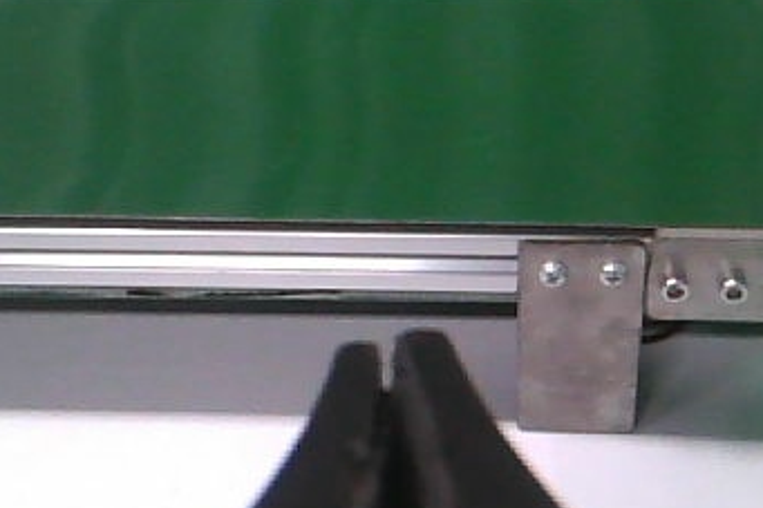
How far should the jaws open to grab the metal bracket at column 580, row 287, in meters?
0.033 m
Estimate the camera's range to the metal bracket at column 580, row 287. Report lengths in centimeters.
29.5 cm
